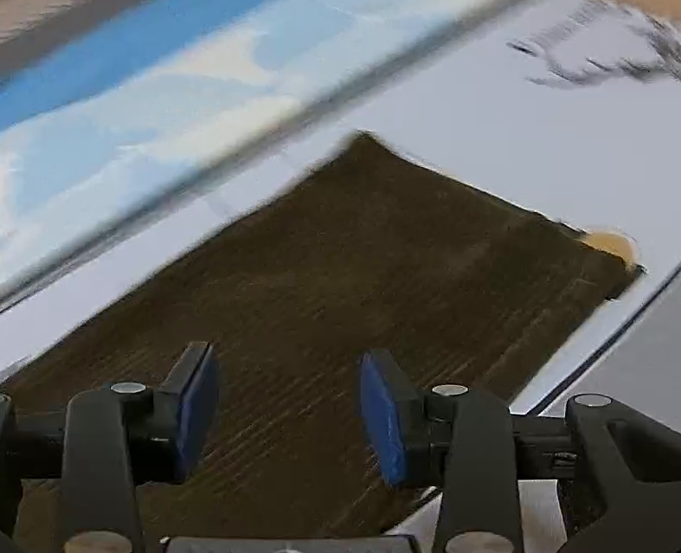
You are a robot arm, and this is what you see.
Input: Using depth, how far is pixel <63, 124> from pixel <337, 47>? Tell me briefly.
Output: Around 12.4 inches, point to point.
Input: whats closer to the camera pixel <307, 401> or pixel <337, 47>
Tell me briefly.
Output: Pixel <307, 401> is closest.
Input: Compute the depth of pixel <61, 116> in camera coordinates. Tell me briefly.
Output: It's roughly 26.6 inches from the lens.
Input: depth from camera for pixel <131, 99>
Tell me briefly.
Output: Its depth is about 26.4 inches.
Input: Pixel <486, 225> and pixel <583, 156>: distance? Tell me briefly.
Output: Straight line: 4.0 inches.
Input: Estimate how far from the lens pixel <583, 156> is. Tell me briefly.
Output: Its depth is about 17.0 inches.
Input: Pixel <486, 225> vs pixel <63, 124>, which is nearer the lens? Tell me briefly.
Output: It looks like pixel <486, 225> is nearer.
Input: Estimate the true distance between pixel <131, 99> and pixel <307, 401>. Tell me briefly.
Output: About 18.6 inches apart.
